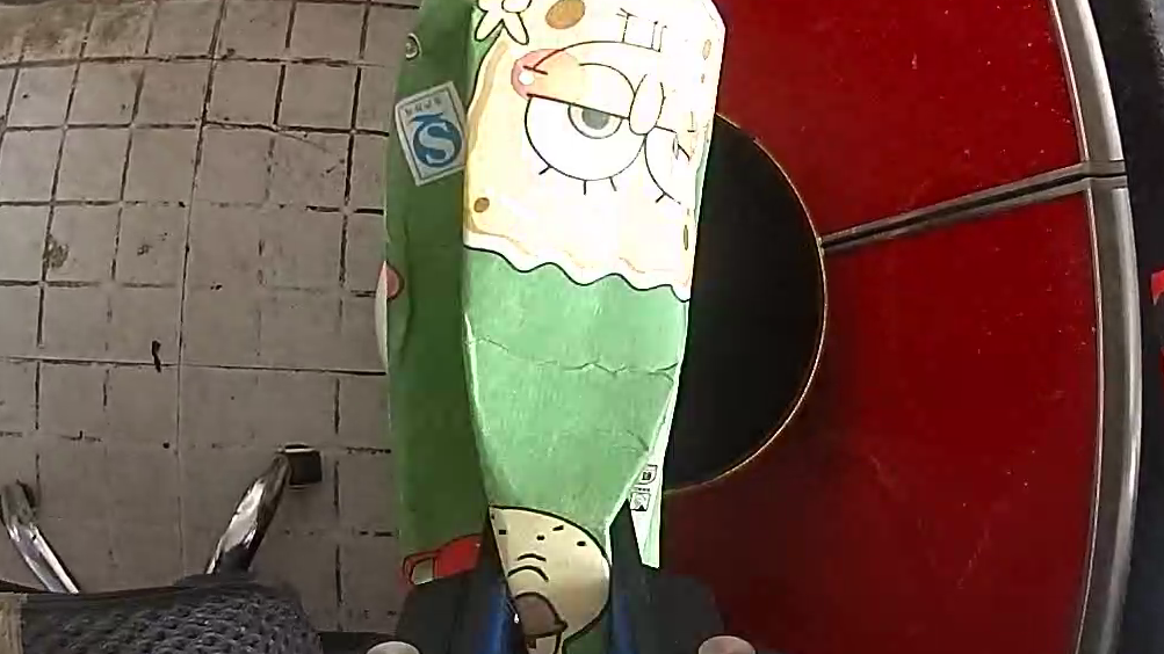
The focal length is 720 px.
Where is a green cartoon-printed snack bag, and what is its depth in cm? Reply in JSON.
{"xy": [561, 66], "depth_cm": 9.6}
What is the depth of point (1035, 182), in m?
0.294
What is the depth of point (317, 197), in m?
0.848
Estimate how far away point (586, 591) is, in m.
0.099
